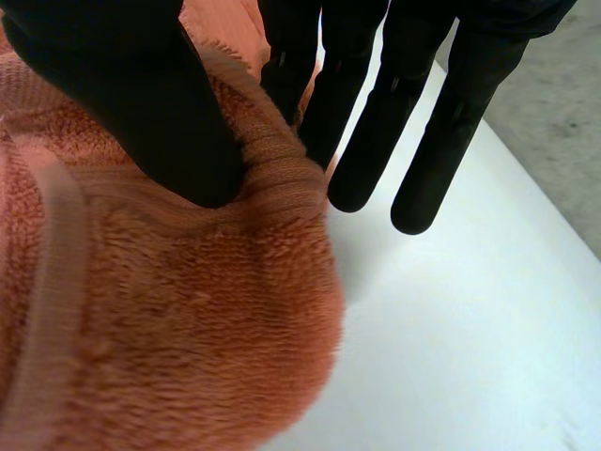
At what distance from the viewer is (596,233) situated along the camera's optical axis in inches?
18.87

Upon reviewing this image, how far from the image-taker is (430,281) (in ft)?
0.695

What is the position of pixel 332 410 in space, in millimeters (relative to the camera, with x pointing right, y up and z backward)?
(13, -70, -137)

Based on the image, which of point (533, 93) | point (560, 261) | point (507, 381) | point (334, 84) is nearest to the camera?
point (334, 84)

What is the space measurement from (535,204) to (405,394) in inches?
15.17

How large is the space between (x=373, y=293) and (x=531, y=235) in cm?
26.8

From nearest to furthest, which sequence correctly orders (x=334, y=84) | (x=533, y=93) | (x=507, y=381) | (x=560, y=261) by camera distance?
(x=334, y=84), (x=507, y=381), (x=560, y=261), (x=533, y=93)

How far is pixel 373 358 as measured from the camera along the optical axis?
159 mm

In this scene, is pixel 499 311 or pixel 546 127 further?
pixel 546 127

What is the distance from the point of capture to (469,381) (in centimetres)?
18.4

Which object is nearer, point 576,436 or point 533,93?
point 576,436

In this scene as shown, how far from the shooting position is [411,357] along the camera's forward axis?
0.172 meters

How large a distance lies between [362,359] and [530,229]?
0.987 ft

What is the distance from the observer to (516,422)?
7.34 inches

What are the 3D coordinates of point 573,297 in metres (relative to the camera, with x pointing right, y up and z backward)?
(0.248, -0.067, -0.329)

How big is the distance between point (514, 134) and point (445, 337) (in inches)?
17.92

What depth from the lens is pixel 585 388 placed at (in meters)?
0.243

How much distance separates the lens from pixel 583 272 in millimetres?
398

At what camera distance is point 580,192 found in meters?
0.484

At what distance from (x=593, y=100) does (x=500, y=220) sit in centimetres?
27.8

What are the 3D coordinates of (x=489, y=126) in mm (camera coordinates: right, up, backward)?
(291, 145, -555)

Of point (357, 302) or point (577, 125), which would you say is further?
point (577, 125)

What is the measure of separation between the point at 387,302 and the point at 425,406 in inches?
1.89
